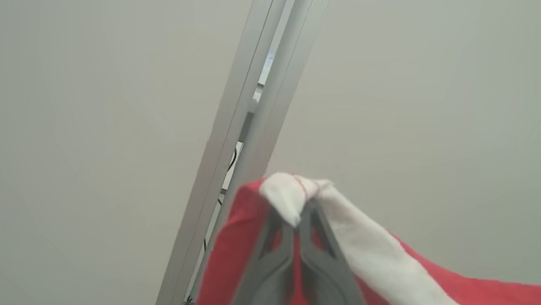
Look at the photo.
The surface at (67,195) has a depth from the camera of 36.5 centimeters.
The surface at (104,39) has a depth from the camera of 34.1 centimeters.
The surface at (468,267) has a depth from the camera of 49.4 centimeters.
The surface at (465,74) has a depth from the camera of 42.7 centimeters.
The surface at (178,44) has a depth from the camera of 35.4 centimeters.
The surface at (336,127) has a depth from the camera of 41.1 centimeters.
